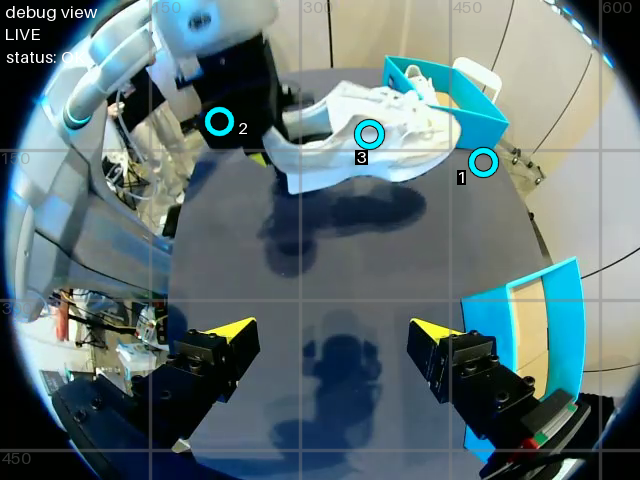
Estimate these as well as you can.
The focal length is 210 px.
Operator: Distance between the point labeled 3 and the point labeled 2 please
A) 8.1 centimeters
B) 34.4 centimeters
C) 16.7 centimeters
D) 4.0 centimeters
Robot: C
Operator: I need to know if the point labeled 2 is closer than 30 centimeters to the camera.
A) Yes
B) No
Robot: A
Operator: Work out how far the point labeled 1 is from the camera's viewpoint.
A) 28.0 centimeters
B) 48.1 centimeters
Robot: B
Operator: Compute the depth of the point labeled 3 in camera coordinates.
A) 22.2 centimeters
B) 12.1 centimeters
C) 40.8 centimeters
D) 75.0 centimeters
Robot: A
